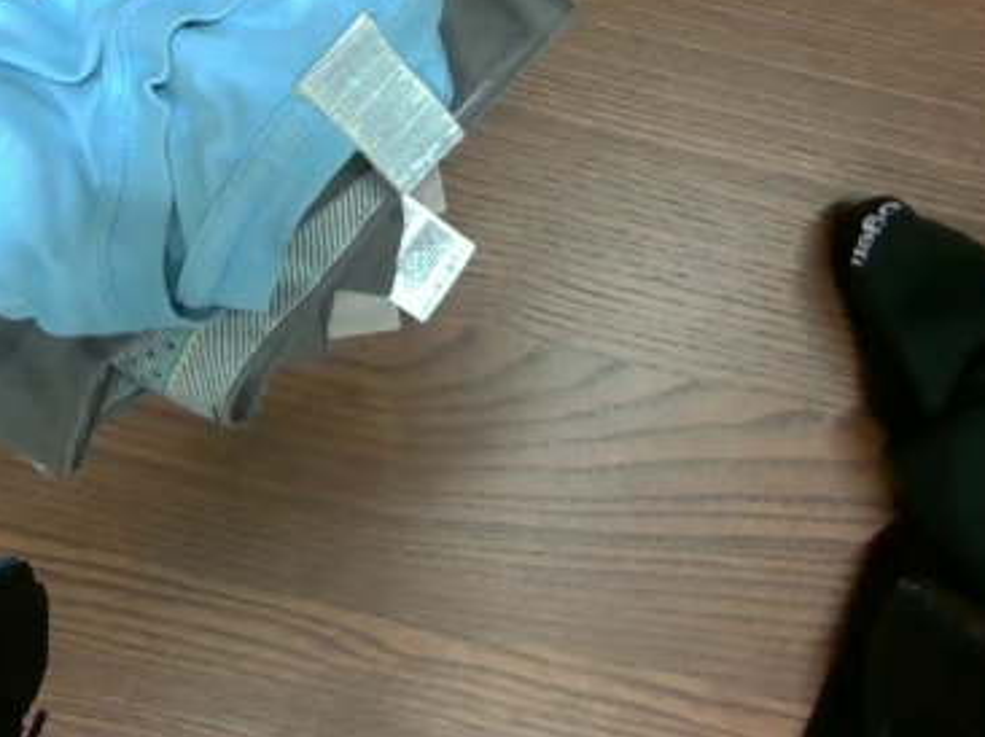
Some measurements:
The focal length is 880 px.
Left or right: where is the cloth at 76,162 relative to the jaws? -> left
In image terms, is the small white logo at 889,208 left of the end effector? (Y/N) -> N
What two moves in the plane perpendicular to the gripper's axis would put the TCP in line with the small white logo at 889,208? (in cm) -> right: 15.9 cm, down: 4.0 cm
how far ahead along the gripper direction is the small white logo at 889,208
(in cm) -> 23.8 cm
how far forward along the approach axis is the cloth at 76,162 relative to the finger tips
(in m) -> 0.165 m
